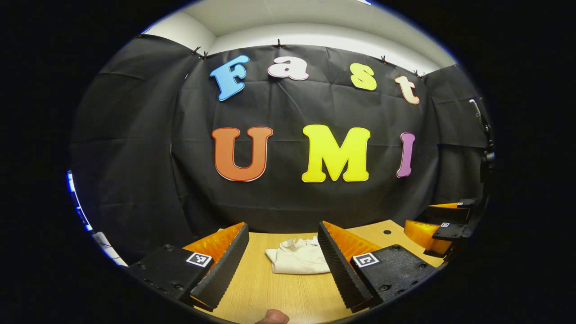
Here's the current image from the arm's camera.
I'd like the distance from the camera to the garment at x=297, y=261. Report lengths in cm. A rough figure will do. 37 cm
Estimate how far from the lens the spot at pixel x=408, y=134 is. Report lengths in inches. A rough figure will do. 23 in
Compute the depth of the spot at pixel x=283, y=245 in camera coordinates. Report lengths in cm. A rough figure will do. 46 cm
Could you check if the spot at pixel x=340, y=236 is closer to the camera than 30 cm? yes
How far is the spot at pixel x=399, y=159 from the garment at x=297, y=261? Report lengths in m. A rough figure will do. 0.75 m
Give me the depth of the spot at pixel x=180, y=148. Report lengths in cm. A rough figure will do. 57 cm
